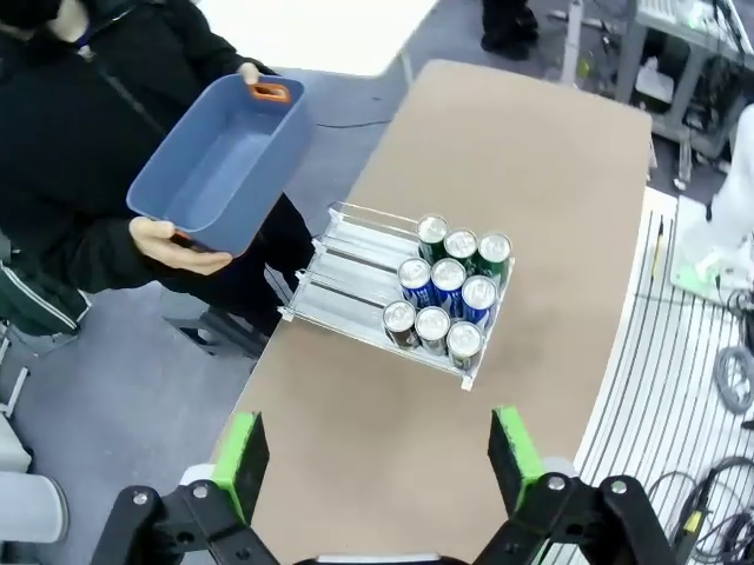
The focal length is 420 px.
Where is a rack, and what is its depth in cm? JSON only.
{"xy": [349, 281], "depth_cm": 80.8}
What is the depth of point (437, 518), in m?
0.617
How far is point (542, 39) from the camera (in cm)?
220.6
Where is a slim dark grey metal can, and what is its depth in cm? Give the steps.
Location: (464, 336)
Endpoints: (447, 342), (481, 350)
Size in the image = √((481 − 447)² + (350 − 342)²) = 35 px
Physical size ≈ 5.2 cm
Depth = focal length × physical size ÷ size in the image = 420 × 5.2 ÷ 35 = 62.4 cm
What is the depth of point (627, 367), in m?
0.764
